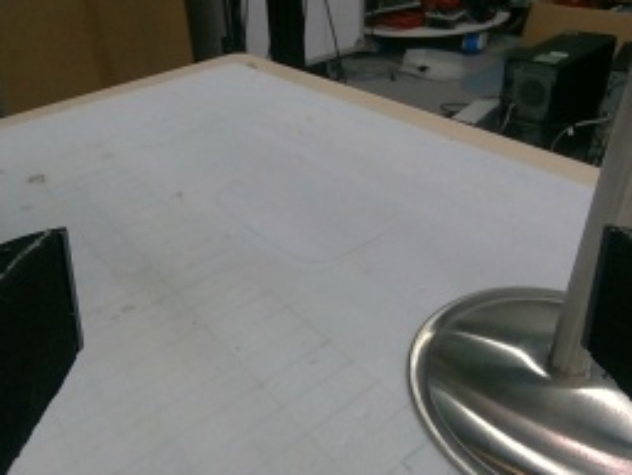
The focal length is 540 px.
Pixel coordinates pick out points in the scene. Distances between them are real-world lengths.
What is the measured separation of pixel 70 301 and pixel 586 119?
2024 mm

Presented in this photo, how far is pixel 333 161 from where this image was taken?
1.621 feet

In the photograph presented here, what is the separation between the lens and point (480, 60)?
9.327ft

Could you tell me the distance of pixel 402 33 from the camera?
2886 millimetres

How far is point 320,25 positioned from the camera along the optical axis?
2461mm

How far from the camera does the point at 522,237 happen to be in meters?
0.381

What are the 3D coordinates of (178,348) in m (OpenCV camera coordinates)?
(-0.080, 0.064, 0.305)

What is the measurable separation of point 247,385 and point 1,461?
8.75 inches

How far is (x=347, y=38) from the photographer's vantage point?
2.772 m

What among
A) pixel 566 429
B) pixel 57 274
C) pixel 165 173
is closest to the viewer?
pixel 57 274

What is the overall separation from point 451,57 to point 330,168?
104.69 inches

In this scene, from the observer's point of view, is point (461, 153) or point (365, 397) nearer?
point (365, 397)

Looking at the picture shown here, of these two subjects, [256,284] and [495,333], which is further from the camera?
[256,284]

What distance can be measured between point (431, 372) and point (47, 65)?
6.745ft

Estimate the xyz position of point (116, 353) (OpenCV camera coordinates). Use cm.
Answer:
(-11.6, 6.7, 30.3)

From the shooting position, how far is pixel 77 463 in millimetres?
245

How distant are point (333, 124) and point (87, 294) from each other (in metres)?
0.319

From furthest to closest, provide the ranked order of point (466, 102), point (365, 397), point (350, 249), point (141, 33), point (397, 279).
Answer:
point (466, 102) > point (141, 33) > point (350, 249) > point (397, 279) > point (365, 397)

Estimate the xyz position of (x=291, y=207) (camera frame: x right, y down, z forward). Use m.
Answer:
(-0.020, -0.024, 0.428)

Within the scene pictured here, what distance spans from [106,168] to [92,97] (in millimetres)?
235

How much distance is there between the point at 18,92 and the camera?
6.189 ft

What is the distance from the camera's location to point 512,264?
358mm
